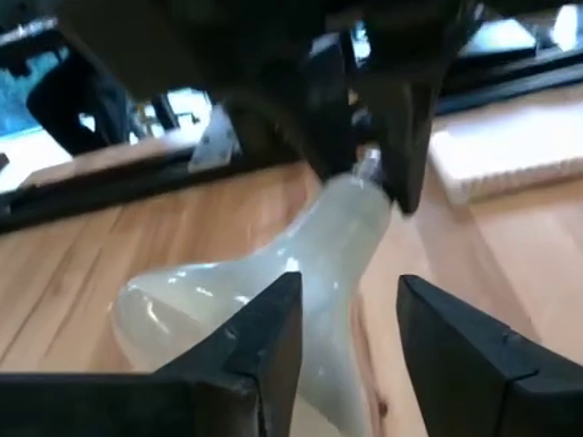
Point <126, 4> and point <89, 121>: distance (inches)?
94.7 in.
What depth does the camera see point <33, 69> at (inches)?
98.0 in.
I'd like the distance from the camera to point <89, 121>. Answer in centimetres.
223.2 cm.
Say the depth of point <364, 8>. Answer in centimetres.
12.3 cm.
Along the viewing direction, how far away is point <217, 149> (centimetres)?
49.2 cm.
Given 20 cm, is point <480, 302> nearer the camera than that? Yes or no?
No.
